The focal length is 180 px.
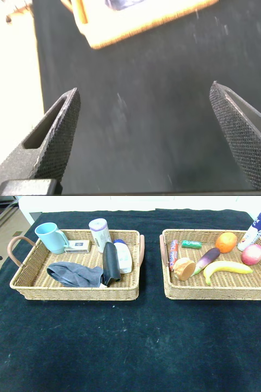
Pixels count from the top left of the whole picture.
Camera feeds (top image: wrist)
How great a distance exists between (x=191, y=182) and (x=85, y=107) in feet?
0.990

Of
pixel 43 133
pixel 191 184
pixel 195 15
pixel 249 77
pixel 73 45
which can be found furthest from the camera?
pixel 73 45

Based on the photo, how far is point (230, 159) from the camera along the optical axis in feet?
1.172

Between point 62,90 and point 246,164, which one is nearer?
point 246,164

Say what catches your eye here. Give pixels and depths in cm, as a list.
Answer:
- basket (140, 21): 47.4 cm

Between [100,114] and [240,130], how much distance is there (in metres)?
0.378

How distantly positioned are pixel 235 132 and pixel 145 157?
31.4 centimetres

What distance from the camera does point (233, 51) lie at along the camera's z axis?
42.9 centimetres

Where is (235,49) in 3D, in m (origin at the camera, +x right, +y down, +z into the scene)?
(0.260, -0.120, 0.430)

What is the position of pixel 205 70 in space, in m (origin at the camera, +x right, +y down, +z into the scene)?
(0.183, -0.067, 0.428)

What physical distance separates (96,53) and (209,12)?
33.7cm

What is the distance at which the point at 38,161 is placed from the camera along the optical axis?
73 mm

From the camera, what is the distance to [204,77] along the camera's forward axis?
1.385 ft

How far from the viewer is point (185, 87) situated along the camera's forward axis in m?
0.424

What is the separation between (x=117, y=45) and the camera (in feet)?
1.668

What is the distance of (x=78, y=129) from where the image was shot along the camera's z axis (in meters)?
0.443

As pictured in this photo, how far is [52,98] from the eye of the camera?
1.603 ft

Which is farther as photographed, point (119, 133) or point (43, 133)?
point (119, 133)
